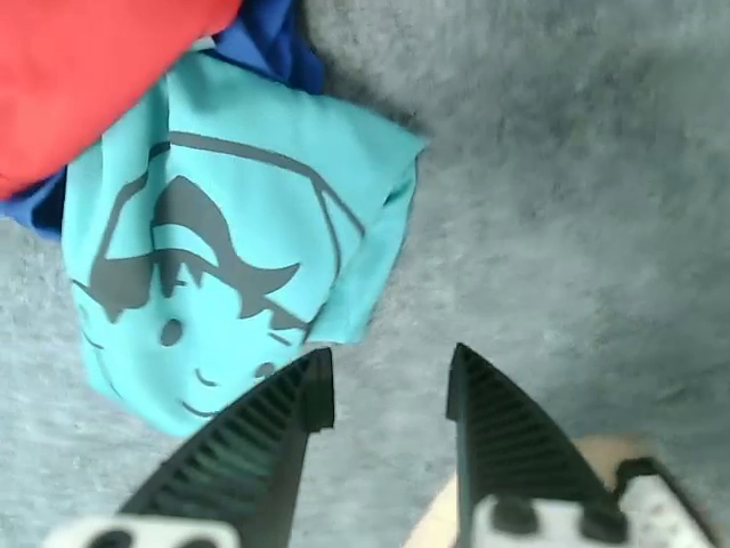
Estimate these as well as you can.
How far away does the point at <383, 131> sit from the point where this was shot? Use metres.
Somewhere near 0.198 m.

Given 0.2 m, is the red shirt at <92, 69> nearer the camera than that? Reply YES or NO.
YES

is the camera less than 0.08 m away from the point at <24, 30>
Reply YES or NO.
NO

